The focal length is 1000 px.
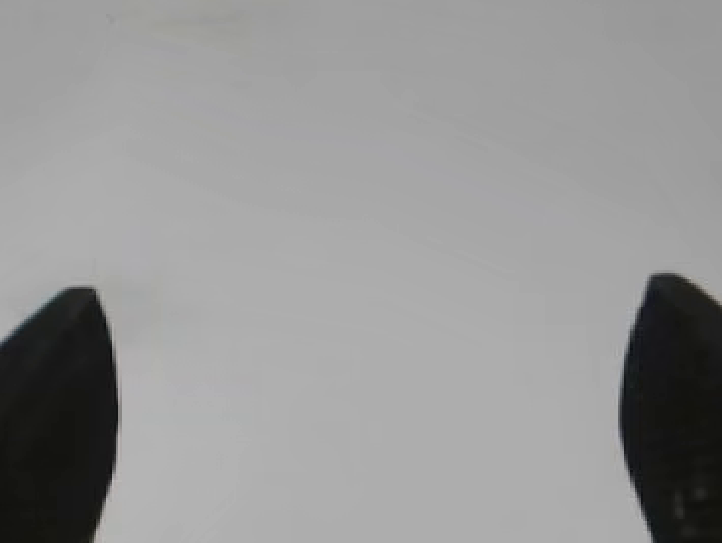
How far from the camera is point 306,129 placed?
0.40m

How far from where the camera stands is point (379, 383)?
34.1 centimetres

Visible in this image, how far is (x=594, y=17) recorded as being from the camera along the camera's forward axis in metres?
0.44

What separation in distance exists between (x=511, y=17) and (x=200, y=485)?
0.797 feet

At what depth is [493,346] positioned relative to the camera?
35.0cm

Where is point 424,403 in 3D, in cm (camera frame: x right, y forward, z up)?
(2.1, 33.8, -4.3)

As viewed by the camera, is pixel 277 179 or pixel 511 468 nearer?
pixel 511 468

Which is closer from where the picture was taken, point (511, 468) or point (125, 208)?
point (511, 468)

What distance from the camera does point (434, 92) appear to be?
0.41m

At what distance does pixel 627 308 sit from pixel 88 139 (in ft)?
0.70

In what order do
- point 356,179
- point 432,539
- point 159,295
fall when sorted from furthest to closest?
point 356,179
point 159,295
point 432,539

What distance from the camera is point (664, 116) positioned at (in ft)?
1.35

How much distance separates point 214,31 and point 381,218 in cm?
11.8

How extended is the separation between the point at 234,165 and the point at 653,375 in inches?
11.35

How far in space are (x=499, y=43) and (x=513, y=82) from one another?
2.3 cm

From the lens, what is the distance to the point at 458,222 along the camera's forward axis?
1.236 ft

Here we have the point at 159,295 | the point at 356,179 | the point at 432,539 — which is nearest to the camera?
the point at 432,539

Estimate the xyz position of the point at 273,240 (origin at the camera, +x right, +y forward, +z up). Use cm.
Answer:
(-3.2, 36.8, 1.1)

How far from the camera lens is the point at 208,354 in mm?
343

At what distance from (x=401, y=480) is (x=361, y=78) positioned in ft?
0.56

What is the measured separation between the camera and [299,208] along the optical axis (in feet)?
1.23

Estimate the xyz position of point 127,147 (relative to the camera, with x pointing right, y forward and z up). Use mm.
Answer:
(-90, 386, 48)

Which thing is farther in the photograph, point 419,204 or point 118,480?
point 419,204
